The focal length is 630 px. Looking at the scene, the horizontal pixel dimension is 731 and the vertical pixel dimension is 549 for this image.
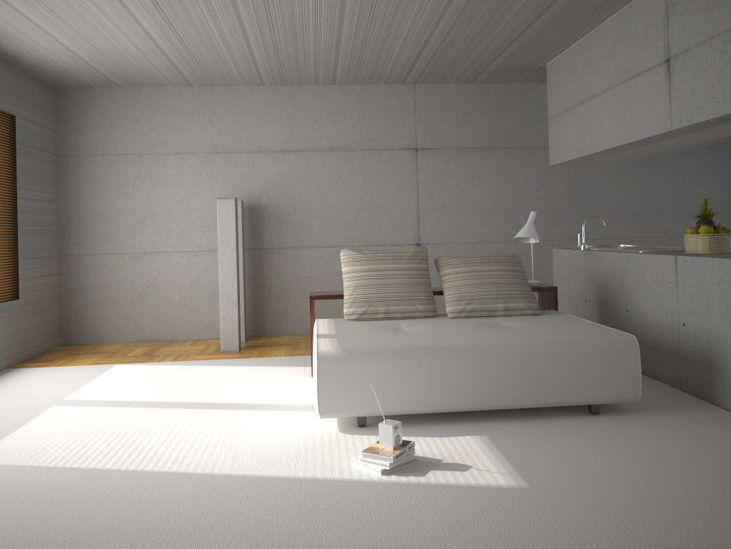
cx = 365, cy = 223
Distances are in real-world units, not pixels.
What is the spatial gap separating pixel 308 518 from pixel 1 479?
5.84 feet

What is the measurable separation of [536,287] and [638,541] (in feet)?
11.0

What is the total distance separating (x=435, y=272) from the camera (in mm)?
8082

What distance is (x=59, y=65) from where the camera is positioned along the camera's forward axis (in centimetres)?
676

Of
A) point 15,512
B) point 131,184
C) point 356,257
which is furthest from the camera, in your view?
point 131,184

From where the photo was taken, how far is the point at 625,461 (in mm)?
3353

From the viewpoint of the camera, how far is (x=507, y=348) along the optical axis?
4.09 meters

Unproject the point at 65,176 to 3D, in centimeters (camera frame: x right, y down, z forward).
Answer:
(-368, -58, 774)

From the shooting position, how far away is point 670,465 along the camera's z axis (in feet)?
10.8

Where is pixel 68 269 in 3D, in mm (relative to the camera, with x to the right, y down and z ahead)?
(-3638, 561, 7722)

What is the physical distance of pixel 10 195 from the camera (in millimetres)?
6660

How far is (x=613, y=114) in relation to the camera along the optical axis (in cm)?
572

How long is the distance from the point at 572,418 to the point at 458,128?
15.5 ft

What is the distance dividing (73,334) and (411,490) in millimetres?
6006

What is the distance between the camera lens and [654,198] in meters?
8.33

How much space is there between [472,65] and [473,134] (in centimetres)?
113

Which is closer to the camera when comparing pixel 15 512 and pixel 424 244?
pixel 15 512

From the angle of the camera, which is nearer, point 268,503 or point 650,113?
point 268,503

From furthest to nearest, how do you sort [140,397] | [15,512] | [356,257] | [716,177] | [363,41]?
[716,177] > [363,41] > [356,257] > [140,397] > [15,512]

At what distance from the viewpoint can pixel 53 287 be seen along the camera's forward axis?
24.7 ft

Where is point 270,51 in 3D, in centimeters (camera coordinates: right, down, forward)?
(-98, -177, 646)

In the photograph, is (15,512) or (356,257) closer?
(15,512)

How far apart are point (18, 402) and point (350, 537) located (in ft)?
11.7
